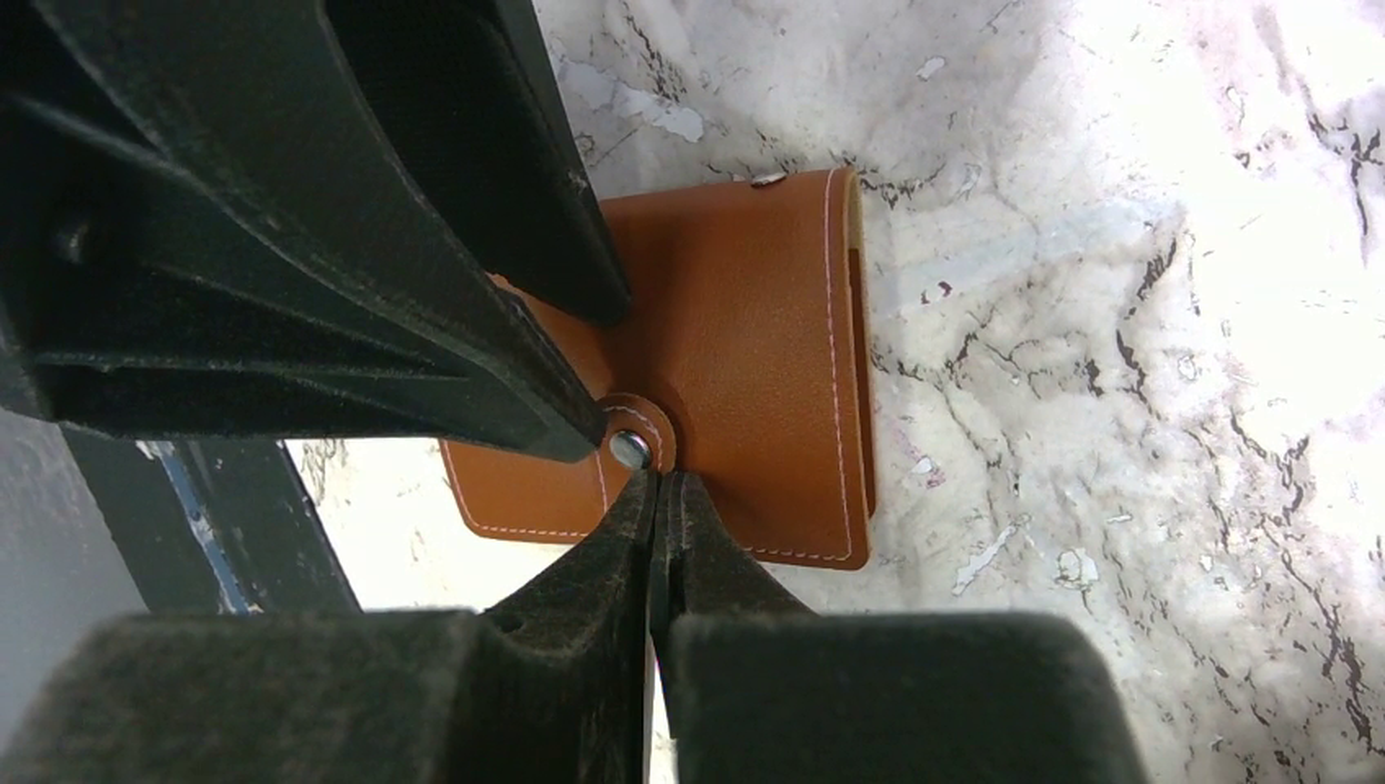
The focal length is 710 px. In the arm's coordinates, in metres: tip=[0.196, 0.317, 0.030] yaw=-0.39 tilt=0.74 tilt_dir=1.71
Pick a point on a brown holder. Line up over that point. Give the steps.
Brown holder: at (729, 366)
Going straight down, the gripper lands at: (702, 456)
Offset right in the picture ≈ 0.012 m
Offset up in the picture ≈ 0.026 m
Picture right, in the arm's axes = (cos(yaw), sin(yaw)) = (cos(-0.39), sin(-0.39)) = (0.925, -0.380)
Picture up, in the arm's axes = (-sin(yaw), cos(yaw)) = (0.380, 0.925)
Move = offset right · picture right + offset up · picture up = 0.012 · (0.925, -0.380) + 0.026 · (0.380, 0.925) = (0.021, 0.019) m
Goal = tip + move = (0.196, 0.317) + (0.021, 0.019) = (0.217, 0.336) m
Length of the move = √(0.021² + 0.019²) = 0.028 m
Lined up to begin with (within 0.02 m)? 0.028 ≥ 0.02, so no
